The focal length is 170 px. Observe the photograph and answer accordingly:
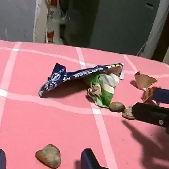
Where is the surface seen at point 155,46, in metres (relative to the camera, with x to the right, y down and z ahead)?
(0.447, -0.241, 0.965)

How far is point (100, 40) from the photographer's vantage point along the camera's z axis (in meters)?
1.08

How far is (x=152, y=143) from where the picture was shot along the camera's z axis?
0.573 feet

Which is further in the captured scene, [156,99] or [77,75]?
[156,99]

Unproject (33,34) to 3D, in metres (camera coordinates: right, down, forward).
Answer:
(-0.176, -0.186, 0.579)

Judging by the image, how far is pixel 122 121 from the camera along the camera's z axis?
19.2 cm

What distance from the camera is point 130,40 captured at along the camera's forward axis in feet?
3.80

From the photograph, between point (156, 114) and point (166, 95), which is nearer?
point (156, 114)

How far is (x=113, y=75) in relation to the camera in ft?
0.69

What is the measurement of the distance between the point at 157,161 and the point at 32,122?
136 millimetres

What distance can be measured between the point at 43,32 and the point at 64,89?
1.491 ft

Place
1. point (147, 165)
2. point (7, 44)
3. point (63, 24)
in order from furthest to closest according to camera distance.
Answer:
point (63, 24)
point (7, 44)
point (147, 165)

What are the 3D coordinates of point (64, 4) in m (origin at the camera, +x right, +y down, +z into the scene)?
(-0.140, -0.719, 1.395)

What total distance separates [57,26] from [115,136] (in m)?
1.46

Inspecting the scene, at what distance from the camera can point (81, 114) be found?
180 mm

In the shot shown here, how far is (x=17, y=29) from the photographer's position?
540 mm

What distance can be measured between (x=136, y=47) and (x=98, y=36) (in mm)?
341

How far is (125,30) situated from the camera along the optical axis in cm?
109.8

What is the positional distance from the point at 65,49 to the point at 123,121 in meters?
0.16

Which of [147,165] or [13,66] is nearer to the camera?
[147,165]

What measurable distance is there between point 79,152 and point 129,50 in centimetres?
116.7

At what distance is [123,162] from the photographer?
0.14 meters

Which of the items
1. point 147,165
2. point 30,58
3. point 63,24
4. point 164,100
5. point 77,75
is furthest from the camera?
point 63,24
